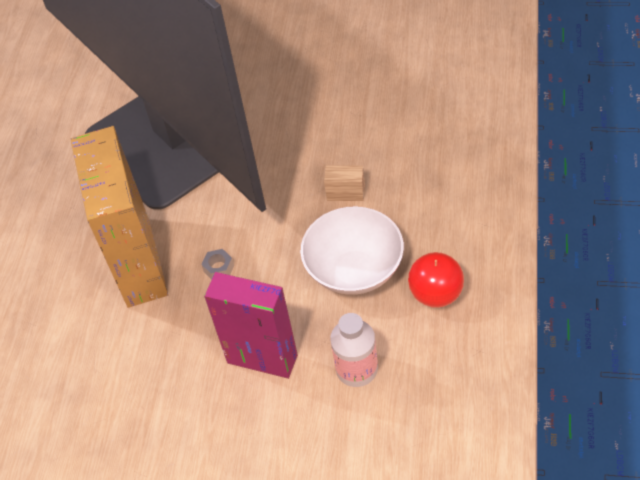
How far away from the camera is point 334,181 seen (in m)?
1.49

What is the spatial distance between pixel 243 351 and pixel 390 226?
273 mm

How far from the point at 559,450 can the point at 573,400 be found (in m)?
0.12

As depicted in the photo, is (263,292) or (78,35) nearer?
(263,292)

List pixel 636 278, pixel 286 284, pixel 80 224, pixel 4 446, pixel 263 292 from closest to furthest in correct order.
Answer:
pixel 263 292
pixel 4 446
pixel 286 284
pixel 80 224
pixel 636 278

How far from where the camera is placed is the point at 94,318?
4.728ft

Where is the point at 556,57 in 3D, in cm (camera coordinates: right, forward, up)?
(63.9, 278.9, 49.3)

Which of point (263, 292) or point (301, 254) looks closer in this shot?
point (263, 292)

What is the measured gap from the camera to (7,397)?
1.38 m

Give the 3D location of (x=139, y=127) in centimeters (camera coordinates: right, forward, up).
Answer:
(-28.6, 163.5, 17.8)

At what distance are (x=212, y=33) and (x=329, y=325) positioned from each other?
0.45m

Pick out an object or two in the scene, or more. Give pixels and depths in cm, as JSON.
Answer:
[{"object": "bowl", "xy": [352, 250], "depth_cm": 146.2}, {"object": "box", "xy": [252, 324], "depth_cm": 126.3}]

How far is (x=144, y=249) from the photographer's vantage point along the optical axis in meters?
1.36

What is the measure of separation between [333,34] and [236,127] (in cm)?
52.5

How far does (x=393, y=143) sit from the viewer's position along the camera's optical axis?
1.58 metres

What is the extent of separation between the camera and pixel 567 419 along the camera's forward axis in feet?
7.11

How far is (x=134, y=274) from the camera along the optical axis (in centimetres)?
139.1

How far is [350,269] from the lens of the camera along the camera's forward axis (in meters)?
1.44
